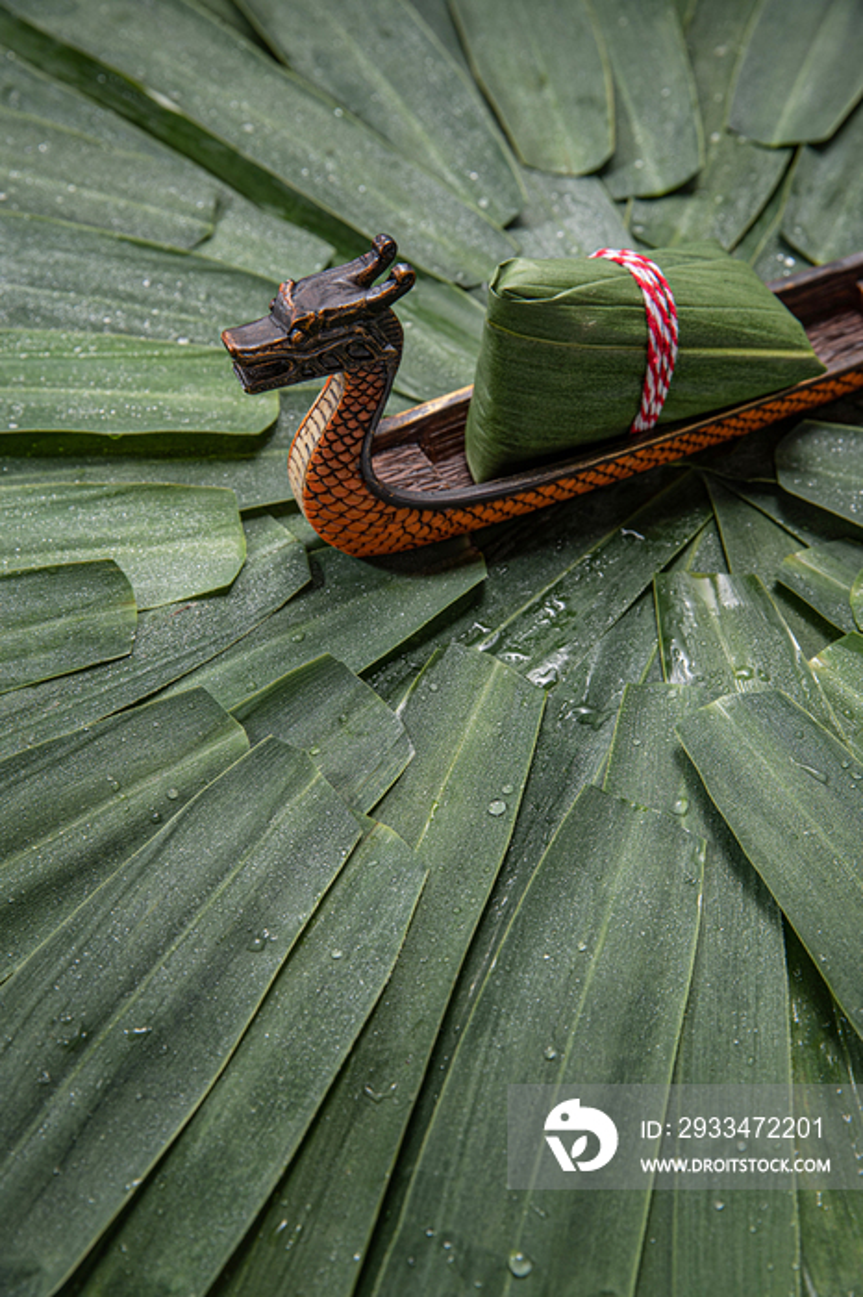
Okay, and how long is the bamboo leaf wrapping seen at (604, 351) in inches? A rough figure will do. Use a full sentence. Along its longest axis, the bamboo leaf wrapping seen at (604, 351) measures 4 inches.
Seen from the camera, which is farther off, the carved dragon head seen at (323, 323) or the red and white string seen at (656, 332)? Use a full sentence. Comparing how far the carved dragon head seen at (323, 323) and the red and white string seen at (656, 332) are from the camera, the farther is the red and white string.
Length of the carved dragon head seen at (323, 323) (longest side) in inches? A rough figure will do. Use a full sentence. From one end to the other, the carved dragon head seen at (323, 323) is roughly 2 inches.
